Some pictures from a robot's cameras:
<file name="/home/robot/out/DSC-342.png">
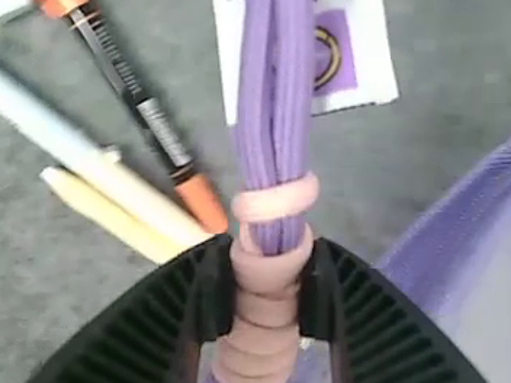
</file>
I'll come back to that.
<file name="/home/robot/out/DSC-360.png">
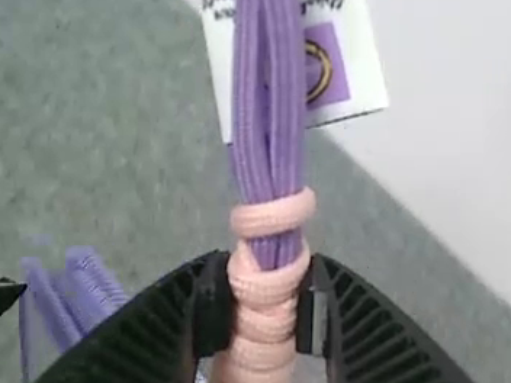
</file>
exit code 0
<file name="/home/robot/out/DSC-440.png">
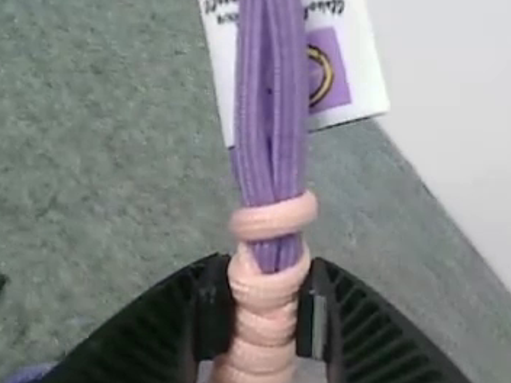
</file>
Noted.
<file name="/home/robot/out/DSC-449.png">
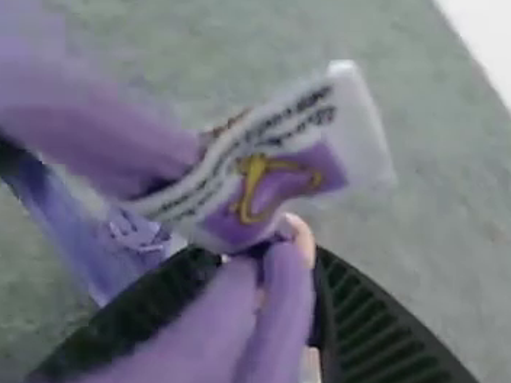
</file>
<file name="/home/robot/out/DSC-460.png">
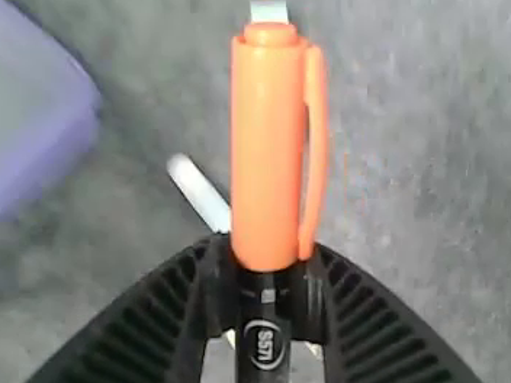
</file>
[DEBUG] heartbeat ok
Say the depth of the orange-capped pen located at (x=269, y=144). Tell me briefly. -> 11.3 cm.
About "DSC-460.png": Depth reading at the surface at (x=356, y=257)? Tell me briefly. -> Depth: 30.6 cm.
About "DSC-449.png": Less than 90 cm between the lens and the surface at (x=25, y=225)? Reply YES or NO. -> YES
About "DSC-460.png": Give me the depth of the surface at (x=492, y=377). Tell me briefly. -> 31.4 cm, roughly.
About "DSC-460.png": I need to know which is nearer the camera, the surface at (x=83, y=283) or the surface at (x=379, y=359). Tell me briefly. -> Closer: the surface at (x=379, y=359)
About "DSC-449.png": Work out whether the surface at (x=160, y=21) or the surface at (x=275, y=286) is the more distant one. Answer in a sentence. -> It would be the surface at (x=160, y=21).
